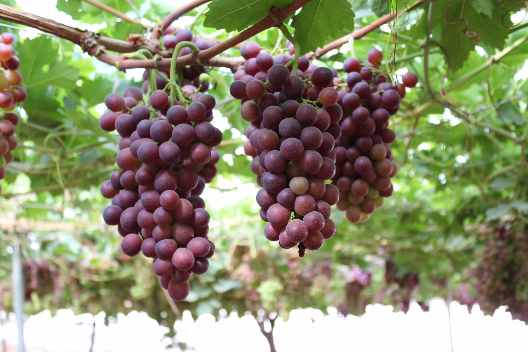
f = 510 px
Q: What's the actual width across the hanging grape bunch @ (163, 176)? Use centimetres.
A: roughly 11.2 cm
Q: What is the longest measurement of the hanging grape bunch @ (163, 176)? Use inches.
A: Somewhere around 9.6 in.
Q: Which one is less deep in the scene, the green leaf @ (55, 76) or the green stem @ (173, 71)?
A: The nearer one is the green stem.
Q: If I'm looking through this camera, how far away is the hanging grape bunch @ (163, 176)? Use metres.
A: Looks like 0.488 m.
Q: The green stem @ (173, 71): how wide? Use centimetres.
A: I'd say 0.5 cm.
